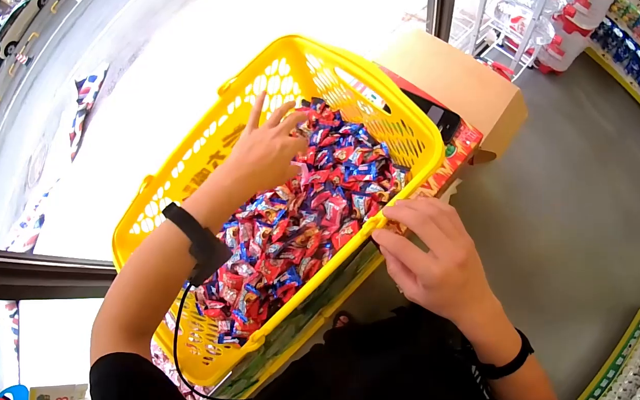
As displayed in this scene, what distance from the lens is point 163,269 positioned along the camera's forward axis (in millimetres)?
305

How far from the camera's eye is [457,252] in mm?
267

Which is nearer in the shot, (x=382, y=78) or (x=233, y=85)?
(x=382, y=78)

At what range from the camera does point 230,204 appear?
0.358 metres

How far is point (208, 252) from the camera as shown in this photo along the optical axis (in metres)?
0.361

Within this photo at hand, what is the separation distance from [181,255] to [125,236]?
22.3 centimetres

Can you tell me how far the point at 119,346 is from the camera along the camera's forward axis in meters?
0.242

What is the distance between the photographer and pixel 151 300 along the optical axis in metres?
0.289

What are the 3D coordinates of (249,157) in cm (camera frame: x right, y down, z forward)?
(-8.8, -5.4, 38.8)

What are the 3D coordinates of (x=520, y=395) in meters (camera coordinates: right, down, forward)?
(0.251, 0.236, 0.276)

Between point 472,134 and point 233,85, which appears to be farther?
point 472,134

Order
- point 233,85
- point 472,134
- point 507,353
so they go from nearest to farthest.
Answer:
1. point 507,353
2. point 233,85
3. point 472,134

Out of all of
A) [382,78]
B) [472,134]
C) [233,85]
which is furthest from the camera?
[472,134]

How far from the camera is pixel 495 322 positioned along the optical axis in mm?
281

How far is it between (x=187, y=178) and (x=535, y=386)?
0.609 m

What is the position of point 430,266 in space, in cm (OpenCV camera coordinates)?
(9.9, 5.8, 26.4)

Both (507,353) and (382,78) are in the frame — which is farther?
(382,78)

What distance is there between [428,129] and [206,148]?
1.114 ft

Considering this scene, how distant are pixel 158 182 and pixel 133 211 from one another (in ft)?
0.215

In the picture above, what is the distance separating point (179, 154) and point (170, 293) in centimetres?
22.5

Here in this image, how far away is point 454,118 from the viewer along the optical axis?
583mm

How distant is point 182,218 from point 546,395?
0.519m

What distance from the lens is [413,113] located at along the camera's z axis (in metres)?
0.352
